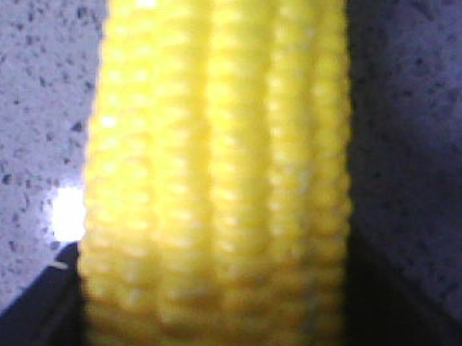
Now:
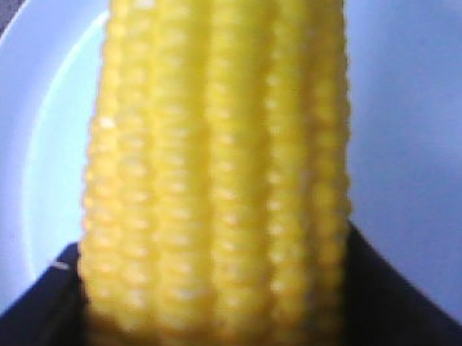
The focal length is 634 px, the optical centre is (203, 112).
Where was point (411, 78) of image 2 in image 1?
out of view
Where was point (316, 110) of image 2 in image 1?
moved
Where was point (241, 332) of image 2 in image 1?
moved
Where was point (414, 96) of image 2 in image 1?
out of view
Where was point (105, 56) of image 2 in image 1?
moved
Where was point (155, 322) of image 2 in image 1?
moved
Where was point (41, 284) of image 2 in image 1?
on the gripper
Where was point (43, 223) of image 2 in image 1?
out of view
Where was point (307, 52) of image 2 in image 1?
moved
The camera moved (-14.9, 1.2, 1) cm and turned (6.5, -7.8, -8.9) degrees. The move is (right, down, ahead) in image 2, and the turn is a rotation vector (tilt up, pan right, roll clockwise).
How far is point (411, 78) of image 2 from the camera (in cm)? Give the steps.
In image 1: out of view, so can't triangulate
Depth by eye ~ 16.8 cm
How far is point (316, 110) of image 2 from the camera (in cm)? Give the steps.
In image 1: it moved, so can't triangulate
Depth by eye ~ 9.0 cm
